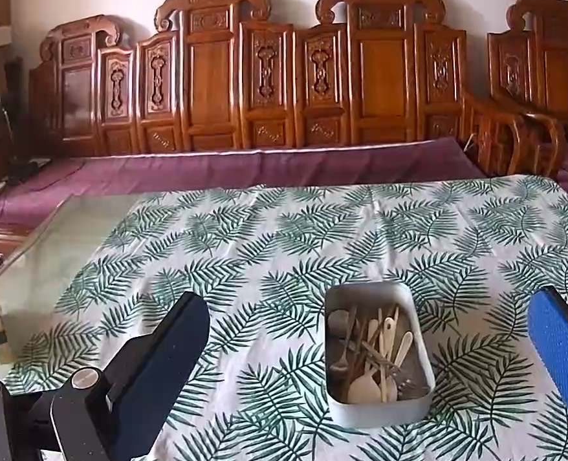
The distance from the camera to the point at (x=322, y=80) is 149.3 centimeters.
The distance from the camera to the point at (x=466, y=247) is 69.0 centimeters.
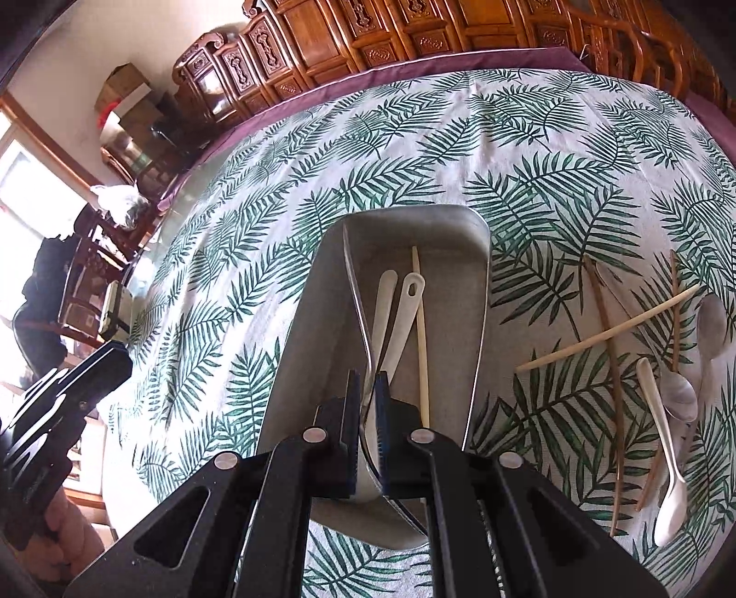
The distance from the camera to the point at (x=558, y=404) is 14.5 centimeters.
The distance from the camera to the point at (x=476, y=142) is 26.6 centimeters.
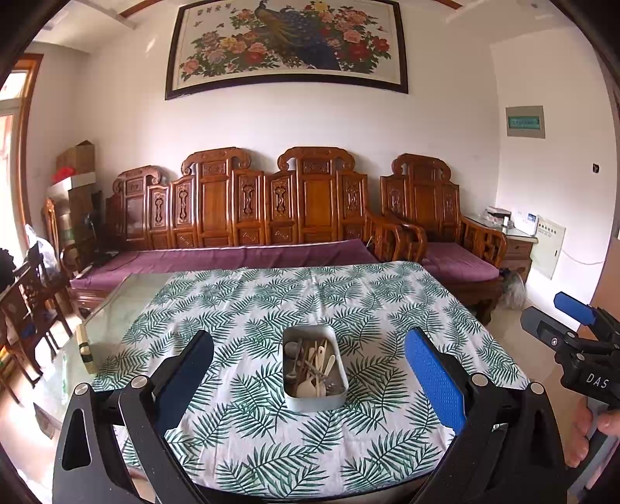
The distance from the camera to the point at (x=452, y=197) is 160.0 centimeters.
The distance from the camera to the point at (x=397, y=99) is 137.6 centimeters.
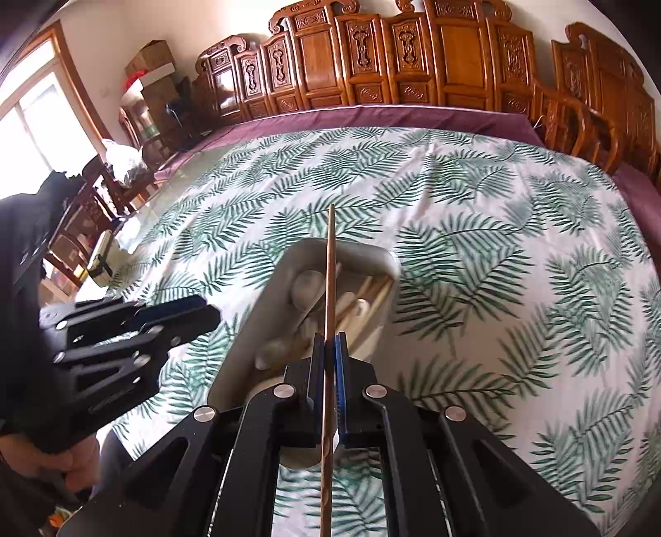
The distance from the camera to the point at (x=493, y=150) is 39.3 centimeters.
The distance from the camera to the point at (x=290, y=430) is 6.7 centimeters.
